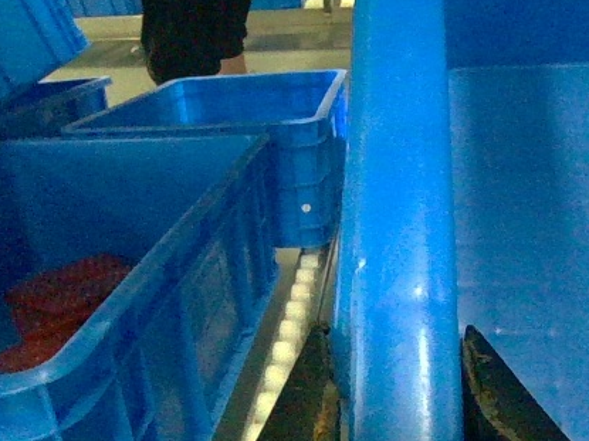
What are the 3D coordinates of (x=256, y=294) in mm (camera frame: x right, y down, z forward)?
(-37, 73, 572)

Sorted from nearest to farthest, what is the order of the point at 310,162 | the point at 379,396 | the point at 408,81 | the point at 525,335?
1. the point at 379,396
2. the point at 408,81
3. the point at 525,335
4. the point at 310,162

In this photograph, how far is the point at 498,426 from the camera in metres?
0.071

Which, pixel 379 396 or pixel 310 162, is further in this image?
pixel 310 162

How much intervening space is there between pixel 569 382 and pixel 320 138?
1.537 ft

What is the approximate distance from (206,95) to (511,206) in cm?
83.9

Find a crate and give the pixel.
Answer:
(65, 335)

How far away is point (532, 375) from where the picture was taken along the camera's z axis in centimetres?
21.9

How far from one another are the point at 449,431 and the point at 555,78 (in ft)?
0.856

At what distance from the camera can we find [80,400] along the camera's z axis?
10.41 inches

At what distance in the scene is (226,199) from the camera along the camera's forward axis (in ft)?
1.528

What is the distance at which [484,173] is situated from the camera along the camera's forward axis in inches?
10.43

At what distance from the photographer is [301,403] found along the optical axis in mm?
79

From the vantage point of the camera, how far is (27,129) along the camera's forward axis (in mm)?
845

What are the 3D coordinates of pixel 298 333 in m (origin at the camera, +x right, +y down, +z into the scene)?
(0.005, 0.111, 0.561)

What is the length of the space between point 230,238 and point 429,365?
41.8 cm

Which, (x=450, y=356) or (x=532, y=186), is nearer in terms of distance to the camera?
(x=450, y=356)

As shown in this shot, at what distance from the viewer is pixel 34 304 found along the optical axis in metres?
0.575
